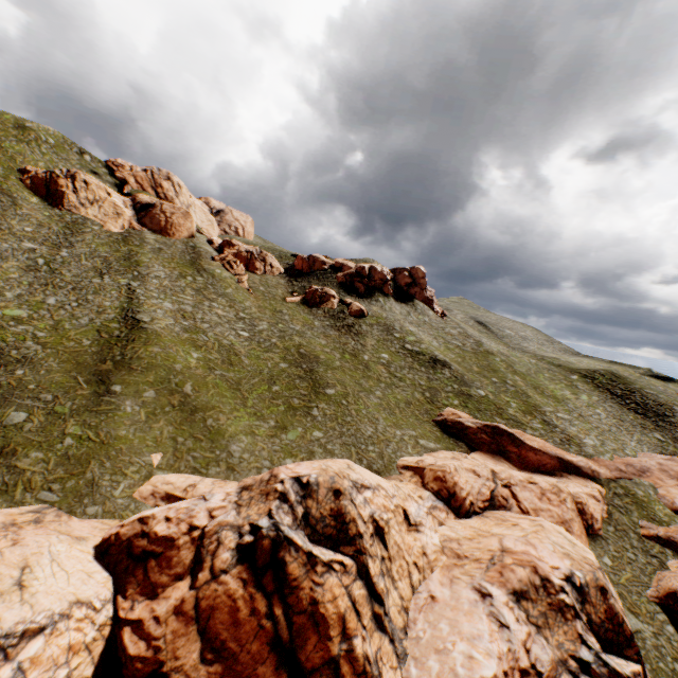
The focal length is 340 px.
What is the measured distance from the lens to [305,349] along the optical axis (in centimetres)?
4681

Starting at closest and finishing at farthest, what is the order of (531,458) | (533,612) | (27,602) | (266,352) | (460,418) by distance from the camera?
(27,602) < (533,612) < (531,458) < (460,418) < (266,352)

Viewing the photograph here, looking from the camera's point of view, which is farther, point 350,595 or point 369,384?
point 369,384

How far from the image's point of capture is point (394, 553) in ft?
68.6

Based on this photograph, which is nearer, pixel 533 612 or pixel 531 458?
pixel 533 612

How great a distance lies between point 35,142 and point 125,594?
8016 cm

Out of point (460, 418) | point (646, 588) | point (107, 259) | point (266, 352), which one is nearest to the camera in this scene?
point (646, 588)

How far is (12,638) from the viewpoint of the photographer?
40.8 feet

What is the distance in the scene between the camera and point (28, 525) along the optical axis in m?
18.7

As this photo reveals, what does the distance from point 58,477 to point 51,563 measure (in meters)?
8.95

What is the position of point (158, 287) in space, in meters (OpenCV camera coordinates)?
(-24.24, -6.90, 45.50)

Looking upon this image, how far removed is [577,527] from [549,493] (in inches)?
125

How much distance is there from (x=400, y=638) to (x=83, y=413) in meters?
27.0

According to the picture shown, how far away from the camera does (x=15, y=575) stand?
46.1 feet

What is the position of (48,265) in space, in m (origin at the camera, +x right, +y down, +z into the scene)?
(-35.17, -8.90, 41.00)

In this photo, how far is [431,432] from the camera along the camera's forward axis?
38844 mm

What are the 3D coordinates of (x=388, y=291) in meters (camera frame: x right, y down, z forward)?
(9.74, -9.32, 67.00)

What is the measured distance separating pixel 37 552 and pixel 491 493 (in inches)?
1228

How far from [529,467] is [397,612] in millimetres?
24448

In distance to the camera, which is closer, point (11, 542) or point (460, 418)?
point (11, 542)

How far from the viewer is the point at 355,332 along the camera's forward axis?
2149 inches

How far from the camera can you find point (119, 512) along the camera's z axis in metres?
21.8

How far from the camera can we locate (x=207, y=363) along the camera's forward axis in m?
37.1
